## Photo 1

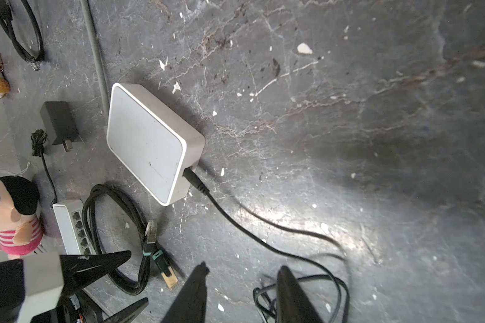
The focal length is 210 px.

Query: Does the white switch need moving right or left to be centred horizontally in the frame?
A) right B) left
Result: A
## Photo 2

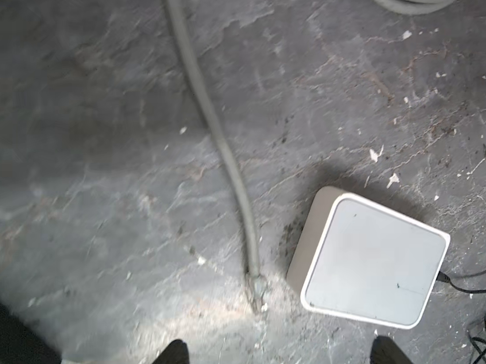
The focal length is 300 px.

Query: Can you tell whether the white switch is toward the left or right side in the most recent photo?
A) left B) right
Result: B
